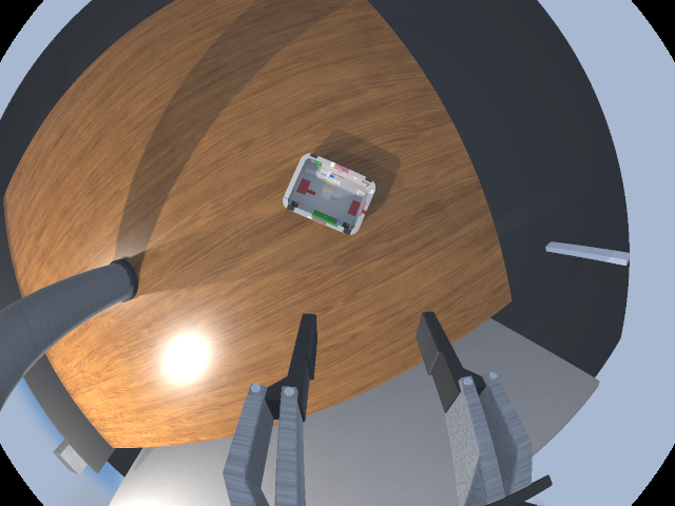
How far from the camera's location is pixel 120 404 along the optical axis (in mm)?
399

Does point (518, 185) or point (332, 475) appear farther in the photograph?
point (518, 185)

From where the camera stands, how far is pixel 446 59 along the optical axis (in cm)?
125.5

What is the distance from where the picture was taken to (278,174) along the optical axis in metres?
0.385

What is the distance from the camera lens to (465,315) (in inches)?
18.05

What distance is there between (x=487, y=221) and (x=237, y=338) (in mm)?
555

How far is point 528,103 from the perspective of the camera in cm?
136.5

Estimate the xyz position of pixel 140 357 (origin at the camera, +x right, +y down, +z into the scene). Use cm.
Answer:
(-45.9, 24.5, 39.3)

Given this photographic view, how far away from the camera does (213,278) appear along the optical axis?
394 millimetres

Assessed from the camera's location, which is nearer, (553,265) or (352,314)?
(352,314)

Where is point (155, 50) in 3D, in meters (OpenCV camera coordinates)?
(-0.431, -0.481, 0.305)

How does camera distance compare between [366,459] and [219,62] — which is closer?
[219,62]

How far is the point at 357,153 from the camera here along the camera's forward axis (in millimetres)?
394

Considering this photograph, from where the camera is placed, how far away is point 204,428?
0.431 metres

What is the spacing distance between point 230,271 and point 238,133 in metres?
0.246

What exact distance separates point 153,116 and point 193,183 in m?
0.198

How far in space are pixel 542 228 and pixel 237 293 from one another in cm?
221.8
